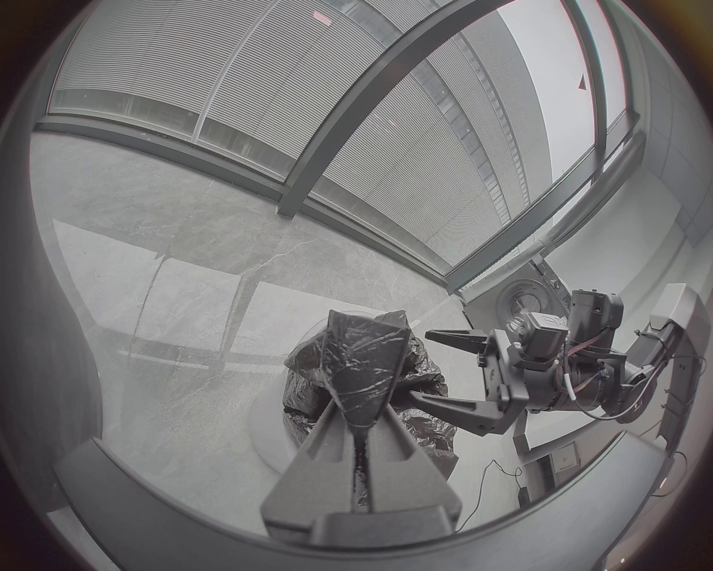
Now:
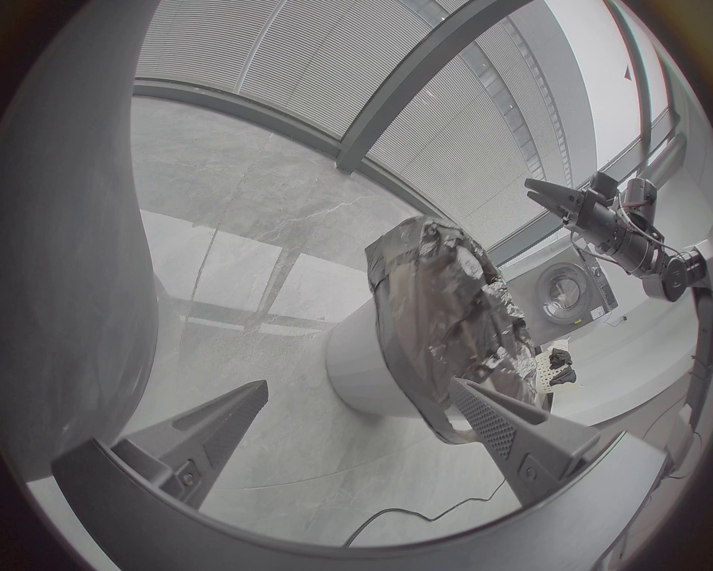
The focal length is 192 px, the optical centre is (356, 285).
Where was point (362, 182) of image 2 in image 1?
[305, 226]
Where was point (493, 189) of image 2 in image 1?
[445, 217]
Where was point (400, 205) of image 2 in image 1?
[346, 244]
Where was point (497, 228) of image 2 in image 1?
[453, 253]
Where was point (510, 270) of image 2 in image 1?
[471, 291]
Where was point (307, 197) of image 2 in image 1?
[238, 253]
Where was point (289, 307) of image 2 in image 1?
[213, 377]
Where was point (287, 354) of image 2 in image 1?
[213, 423]
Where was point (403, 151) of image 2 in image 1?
[348, 189]
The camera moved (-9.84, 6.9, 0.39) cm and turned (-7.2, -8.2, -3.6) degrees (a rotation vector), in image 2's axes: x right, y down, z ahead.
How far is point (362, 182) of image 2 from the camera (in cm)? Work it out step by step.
In image 1: (305, 226)
Lens distortion: too large to triangulate
Estimated depth ≈ 66.9 cm
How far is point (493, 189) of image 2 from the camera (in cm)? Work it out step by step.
In image 1: (445, 217)
Lens distortion: too large to triangulate
Estimated depth ≈ 88.5 cm
